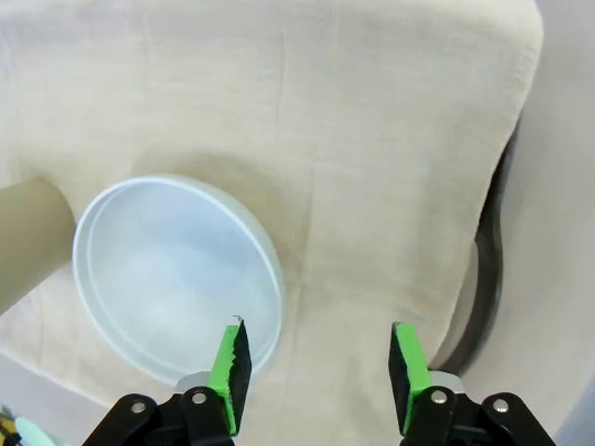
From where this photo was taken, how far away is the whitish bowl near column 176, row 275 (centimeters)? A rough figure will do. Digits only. 23
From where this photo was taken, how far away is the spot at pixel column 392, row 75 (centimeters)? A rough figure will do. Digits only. 18
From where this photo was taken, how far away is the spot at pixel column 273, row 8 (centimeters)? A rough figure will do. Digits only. 17
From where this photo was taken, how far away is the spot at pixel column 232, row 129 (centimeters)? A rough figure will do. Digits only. 21
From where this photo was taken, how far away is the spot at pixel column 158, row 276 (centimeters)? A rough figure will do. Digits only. 22
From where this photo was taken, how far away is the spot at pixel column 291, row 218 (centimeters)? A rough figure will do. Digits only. 22
